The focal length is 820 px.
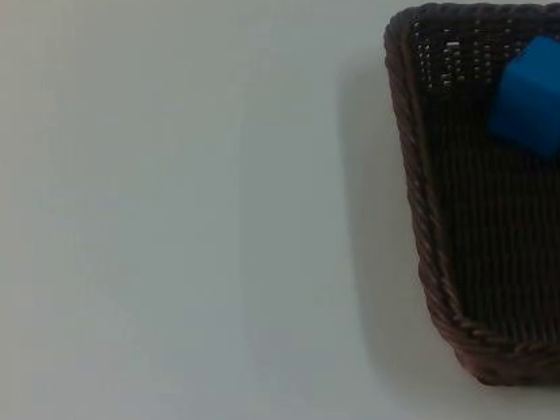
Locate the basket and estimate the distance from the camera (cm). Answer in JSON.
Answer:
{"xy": [418, 188], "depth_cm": 45.8}

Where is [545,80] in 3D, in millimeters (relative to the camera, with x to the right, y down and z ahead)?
(167, -81, 531)

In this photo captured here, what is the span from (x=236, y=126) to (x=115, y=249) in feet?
0.455

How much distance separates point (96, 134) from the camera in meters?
0.589

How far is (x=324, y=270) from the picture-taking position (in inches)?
20.00

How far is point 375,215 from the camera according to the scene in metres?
0.541

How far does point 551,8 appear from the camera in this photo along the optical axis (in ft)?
1.926

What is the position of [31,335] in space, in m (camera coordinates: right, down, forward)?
(-0.142, 0.072, 0.470)

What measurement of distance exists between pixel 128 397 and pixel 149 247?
0.107 meters

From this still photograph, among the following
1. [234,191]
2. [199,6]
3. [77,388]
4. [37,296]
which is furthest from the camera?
[199,6]

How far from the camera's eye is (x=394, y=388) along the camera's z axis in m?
0.452

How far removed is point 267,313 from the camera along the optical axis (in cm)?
48.4

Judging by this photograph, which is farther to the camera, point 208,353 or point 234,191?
point 234,191

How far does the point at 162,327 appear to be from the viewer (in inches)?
18.74

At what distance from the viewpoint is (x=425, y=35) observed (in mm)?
581

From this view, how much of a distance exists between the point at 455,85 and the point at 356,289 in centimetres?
19.0

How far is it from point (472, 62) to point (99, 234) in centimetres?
28.7

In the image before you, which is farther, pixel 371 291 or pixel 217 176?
pixel 217 176
